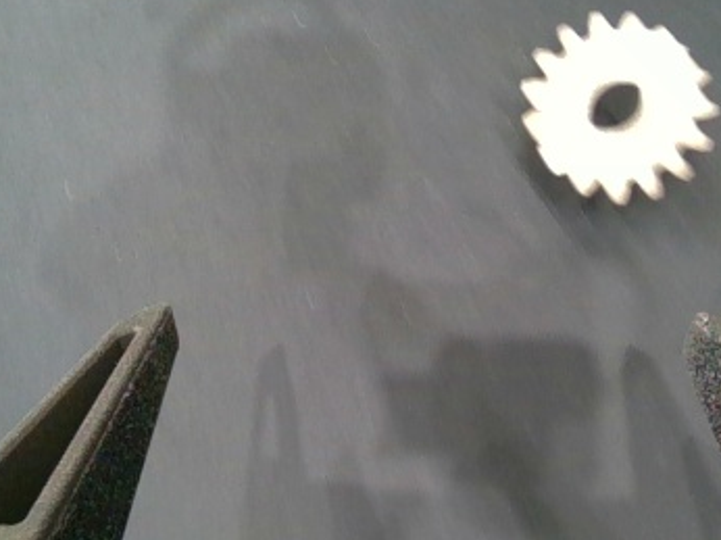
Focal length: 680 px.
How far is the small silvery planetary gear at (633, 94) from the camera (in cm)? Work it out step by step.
Physical size ≈ 4.3 cm
Opposite edges: (556, 172), (683, 45)
Apparent size = √((683 − 556)² + (172 − 45)²) = 180 px
Distance from the camera = focal length × physical size / apparent size = 680 × 4.3 / 180 = 16.2 cm
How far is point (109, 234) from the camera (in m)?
0.201
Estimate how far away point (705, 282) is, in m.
0.185
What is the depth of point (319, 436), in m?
0.196
